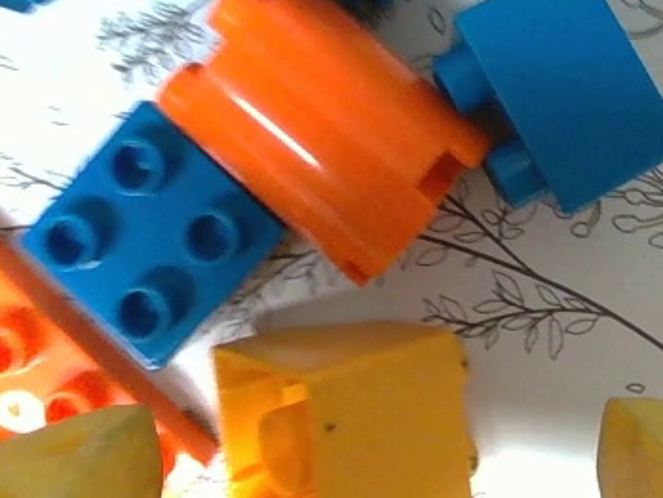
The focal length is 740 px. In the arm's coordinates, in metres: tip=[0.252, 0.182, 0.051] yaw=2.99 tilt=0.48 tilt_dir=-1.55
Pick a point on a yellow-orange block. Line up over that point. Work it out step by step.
Yellow-orange block: at (350, 449)
Where the gripper would land: (388, 396)
Gap right in the picture ≈ -0.005 m
Gap up in the picture ≈ -0.007 m
Picture right, in the arm's axes = (cos(yaw), sin(yaw)) = (cos(2.99), sin(2.99)) = (-0.989, 0.151)
Picture up, in the arm's axes = (-sin(yaw), cos(yaw)) = (-0.151, -0.989)
Move = gap right × picture right + gap up × picture up = -0.005 × (-0.989, 0.151) + (-0.007) × (-0.151, -0.989) = (0.006, 0.006) m
New position = tip + move = (0.252, 0.182) + (0.006, 0.006) = (0.258, 0.188) m
Distance to move = √(0.006² + 0.006²) = 0.008 m
Lined up already (within 0.02 m)? 0.008 < 0.02, so yes
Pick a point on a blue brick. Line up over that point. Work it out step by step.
Blue brick: at (151, 238)
Where the gripper would land: (388, 396)
Gap right in the picture ≈ -0.037 m
Gap up in the picture ≈ 0.024 m
Picture right, in the arm's axes = (cos(yaw), sin(yaw)) = (cos(2.99), sin(2.99)) = (-0.989, 0.151)
Picture up, in the arm's axes = (-sin(yaw), cos(yaw)) = (-0.151, -0.989)
Move = gap right × picture right + gap up × picture up = -0.037 × (-0.989, 0.151) + 0.024 × (-0.151, -0.989) = (0.033, -0.029) m
New position = tip + move = (0.252, 0.182) + (0.033, -0.029) = (0.285, 0.153) m
Distance to move = √(0.033² + (-0.029)²) = 0.044 m
Lined up already (within 0.02 m)? 0.044 ≥ 0.02, so no
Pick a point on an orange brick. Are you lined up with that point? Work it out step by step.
Orange brick: at (340, 139)
Where the gripper would land: (388, 396)
Gap right in the picture ≈ -0.006 m
Gap up in the picture ≈ 0.039 m
Picture right, in the arm's axes = (cos(yaw), sin(yaw)) = (cos(2.99), sin(2.99)) = (-0.989, 0.151)
Picture up, in the arm's axes = (-sin(yaw), cos(yaw)) = (-0.151, -0.989)
Move = gap right × picture right + gap up × picture up = -0.006 × (-0.989, 0.151) + 0.039 × (-0.151, -0.989) = (0.000, -0.039) m
New position = tip + move = (0.252, 0.182) + (0.000, -0.039) = (0.252, 0.143) m
Distance to move = √(0.000² + (-0.039)²) = 0.039 m
Lined up (within 0.02 m)? 0.039 ≥ 0.02, so no
